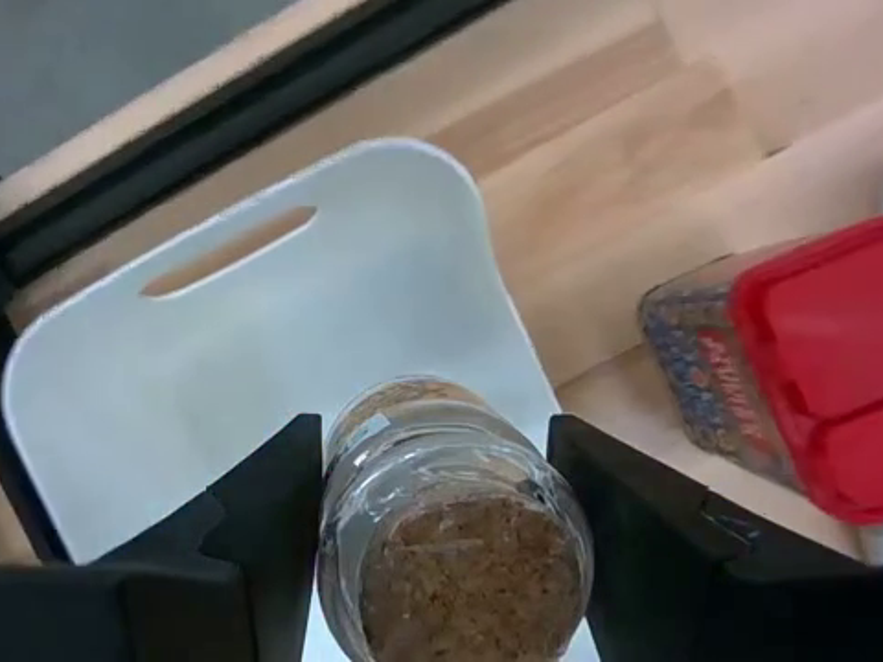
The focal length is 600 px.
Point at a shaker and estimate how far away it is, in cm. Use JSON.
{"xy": [449, 534], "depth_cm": 7.3}
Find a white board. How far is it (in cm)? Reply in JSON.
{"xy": [234, 331], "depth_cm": 23.2}
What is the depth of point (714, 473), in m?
0.218
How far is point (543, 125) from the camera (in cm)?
22.4
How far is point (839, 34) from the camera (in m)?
0.212
